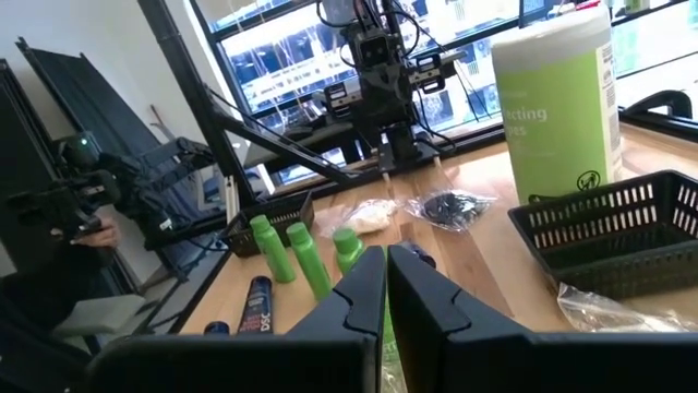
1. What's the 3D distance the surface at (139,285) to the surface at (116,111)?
138 cm.
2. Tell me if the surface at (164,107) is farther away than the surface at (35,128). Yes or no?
Yes.
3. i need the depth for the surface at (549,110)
34 cm.
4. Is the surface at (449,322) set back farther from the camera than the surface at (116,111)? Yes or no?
No.
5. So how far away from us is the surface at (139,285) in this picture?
266 cm.
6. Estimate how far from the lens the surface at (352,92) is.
55 cm.
